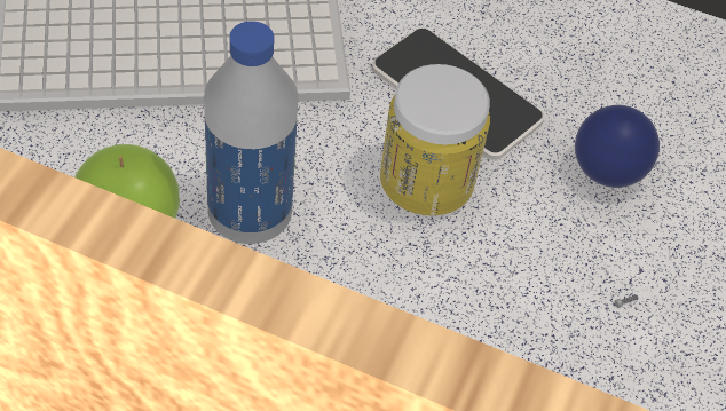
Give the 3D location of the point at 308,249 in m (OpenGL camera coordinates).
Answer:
(-0.042, -0.034, -0.981)

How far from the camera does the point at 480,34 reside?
1139 millimetres

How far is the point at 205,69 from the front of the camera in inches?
42.09

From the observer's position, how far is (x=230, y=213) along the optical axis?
0.953 metres

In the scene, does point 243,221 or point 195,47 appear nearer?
point 243,221

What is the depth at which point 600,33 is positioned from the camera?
1.152 m

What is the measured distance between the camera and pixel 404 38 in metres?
1.118

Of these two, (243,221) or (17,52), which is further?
(17,52)

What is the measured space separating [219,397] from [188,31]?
790mm

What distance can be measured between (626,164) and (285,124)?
285mm

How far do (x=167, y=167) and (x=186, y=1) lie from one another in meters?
0.226

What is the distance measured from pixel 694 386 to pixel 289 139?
0.348 meters

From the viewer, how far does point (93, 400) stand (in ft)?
1.217

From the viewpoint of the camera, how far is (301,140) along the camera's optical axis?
1048mm

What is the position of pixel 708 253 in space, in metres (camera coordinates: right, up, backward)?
(0.273, -0.038, -1.009)

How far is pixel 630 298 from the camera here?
0.971 meters
